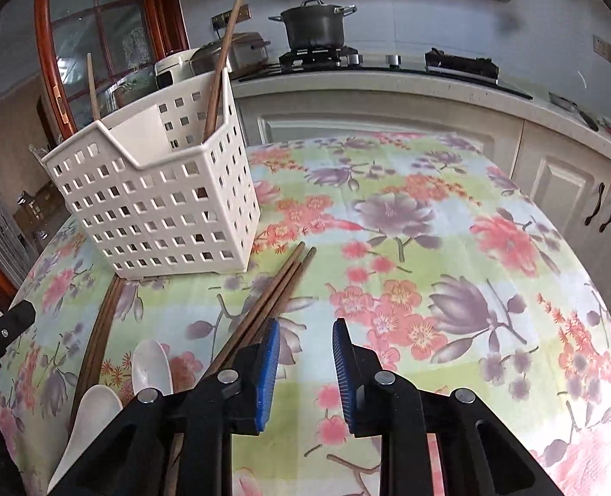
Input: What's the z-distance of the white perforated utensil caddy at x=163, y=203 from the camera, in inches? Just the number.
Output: 6.3
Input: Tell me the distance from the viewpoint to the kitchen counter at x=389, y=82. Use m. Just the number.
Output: 0.454
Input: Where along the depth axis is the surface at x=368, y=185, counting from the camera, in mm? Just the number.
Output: 286
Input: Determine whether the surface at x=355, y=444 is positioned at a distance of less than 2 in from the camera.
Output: No.
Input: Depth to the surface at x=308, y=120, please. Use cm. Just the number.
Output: 63.4
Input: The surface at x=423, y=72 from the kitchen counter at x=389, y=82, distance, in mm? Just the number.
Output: 134
